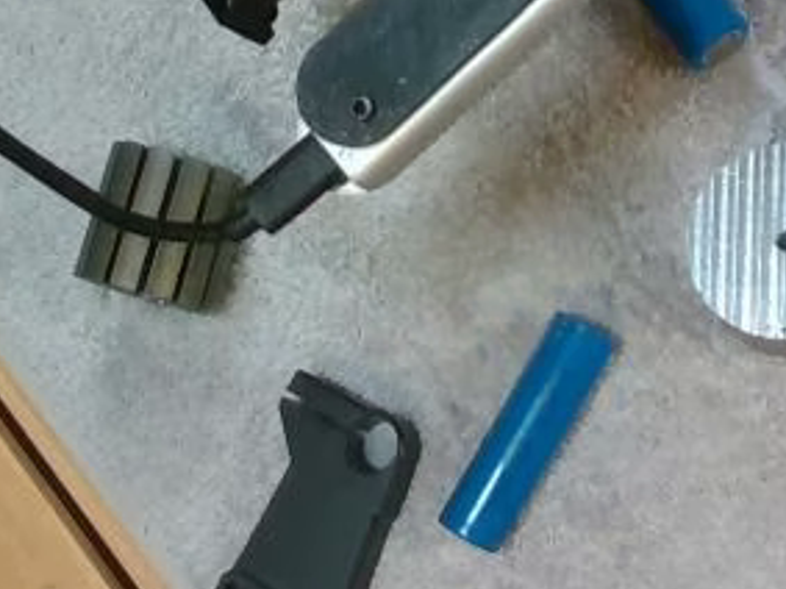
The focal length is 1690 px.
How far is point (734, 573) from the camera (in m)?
0.43
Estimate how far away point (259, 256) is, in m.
0.49
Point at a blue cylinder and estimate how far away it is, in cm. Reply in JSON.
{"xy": [551, 393], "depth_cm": 44.1}
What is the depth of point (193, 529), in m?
0.48
